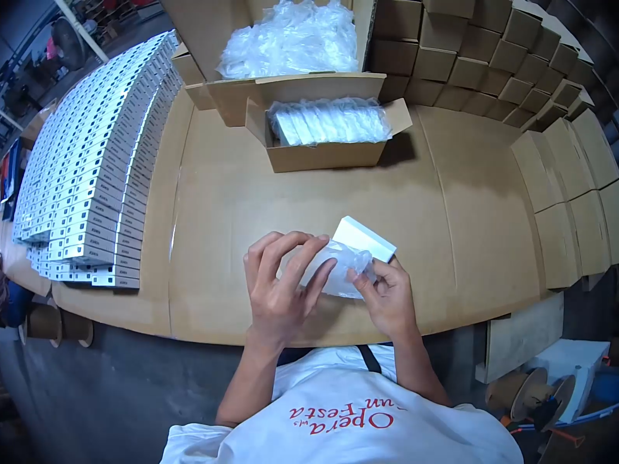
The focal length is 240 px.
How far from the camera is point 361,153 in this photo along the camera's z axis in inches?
18.26

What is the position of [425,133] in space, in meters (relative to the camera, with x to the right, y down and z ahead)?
(0.285, -0.241, 0.501)

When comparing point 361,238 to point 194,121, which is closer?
point 361,238

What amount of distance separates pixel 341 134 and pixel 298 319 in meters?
0.31

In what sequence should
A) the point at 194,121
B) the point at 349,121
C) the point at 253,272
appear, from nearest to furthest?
the point at 253,272 → the point at 349,121 → the point at 194,121

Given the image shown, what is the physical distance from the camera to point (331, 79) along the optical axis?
0.33 meters

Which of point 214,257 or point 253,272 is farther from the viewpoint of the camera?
point 214,257

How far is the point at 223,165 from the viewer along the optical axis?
0.50 metres

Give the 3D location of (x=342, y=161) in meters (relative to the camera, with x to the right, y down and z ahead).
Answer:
(0.068, -0.143, 0.468)

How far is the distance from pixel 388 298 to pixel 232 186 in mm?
377

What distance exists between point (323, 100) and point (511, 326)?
1.50 meters

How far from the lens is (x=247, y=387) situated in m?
0.29

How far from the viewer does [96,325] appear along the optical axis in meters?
1.09

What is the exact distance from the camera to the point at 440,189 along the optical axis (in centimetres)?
46.7

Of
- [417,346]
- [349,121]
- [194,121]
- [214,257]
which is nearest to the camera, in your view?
[417,346]

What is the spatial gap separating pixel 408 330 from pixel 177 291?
0.43 m

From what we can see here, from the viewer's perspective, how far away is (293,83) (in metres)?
0.34

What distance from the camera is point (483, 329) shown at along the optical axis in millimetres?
1045

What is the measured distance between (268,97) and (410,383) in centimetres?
53.0

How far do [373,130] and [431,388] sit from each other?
44.8 centimetres

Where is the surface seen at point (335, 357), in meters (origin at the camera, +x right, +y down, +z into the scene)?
(0.054, 0.254, 0.433)

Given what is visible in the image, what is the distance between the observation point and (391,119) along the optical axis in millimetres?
380

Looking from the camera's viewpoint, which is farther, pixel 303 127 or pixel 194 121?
pixel 194 121
